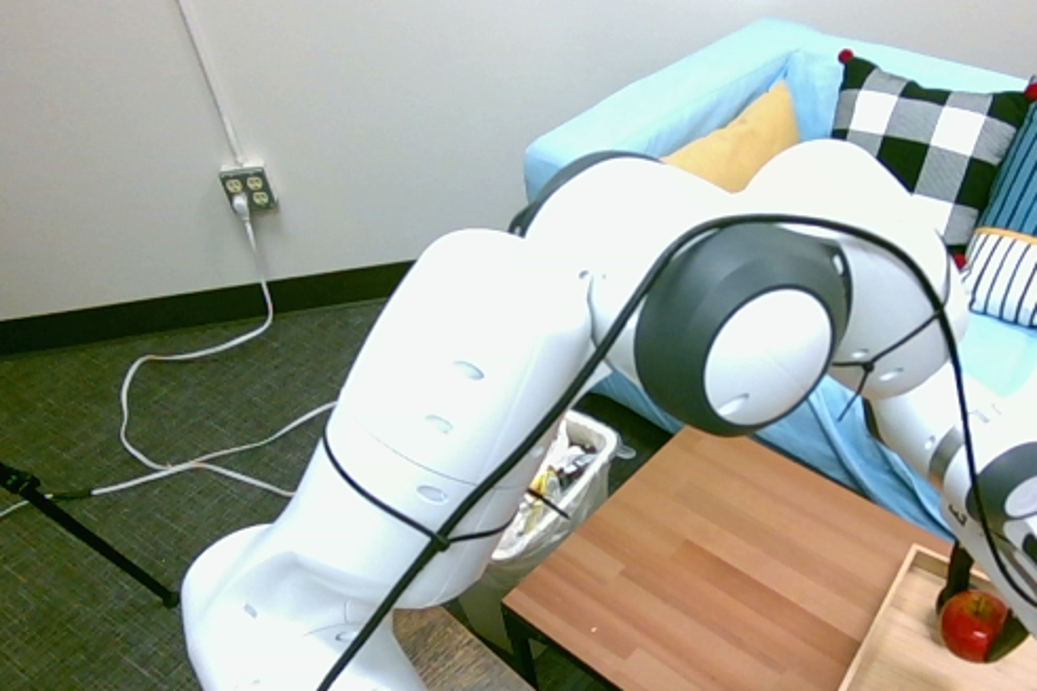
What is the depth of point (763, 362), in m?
0.386
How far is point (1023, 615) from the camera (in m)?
0.799
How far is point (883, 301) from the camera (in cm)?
48.0
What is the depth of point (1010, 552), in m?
0.813
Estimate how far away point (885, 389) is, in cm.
54.7
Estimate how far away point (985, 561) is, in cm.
85.2
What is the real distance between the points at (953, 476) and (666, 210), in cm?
39.7
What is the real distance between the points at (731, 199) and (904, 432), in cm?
37.4
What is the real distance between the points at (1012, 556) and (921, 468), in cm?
16.7
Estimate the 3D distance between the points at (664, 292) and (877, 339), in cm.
17.2
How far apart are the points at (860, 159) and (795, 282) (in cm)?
12.6
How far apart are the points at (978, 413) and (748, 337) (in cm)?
39.3
